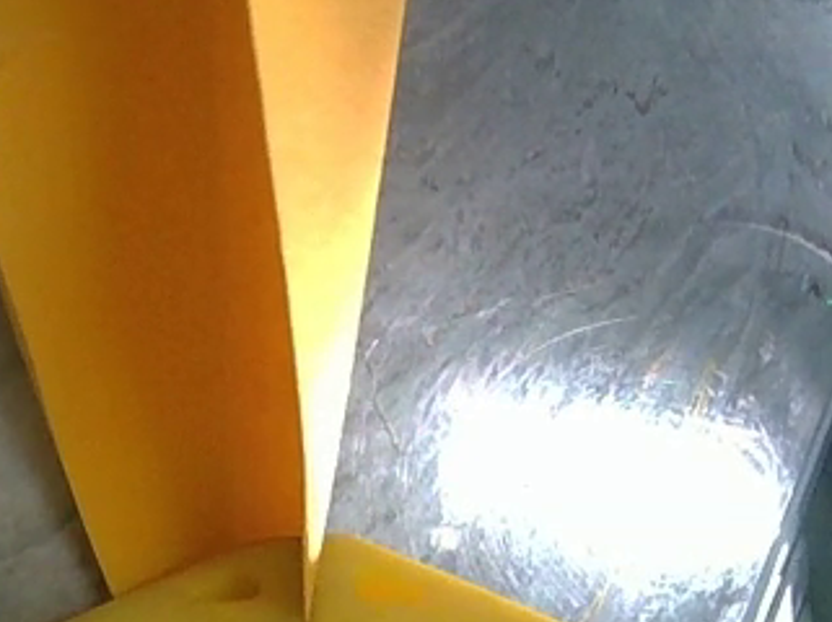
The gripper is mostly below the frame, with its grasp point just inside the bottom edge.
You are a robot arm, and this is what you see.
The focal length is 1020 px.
Q1. Is the paper located at (146, 110) less than 5 inches away from the gripper tips or not? Format: JSON
A1. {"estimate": true}

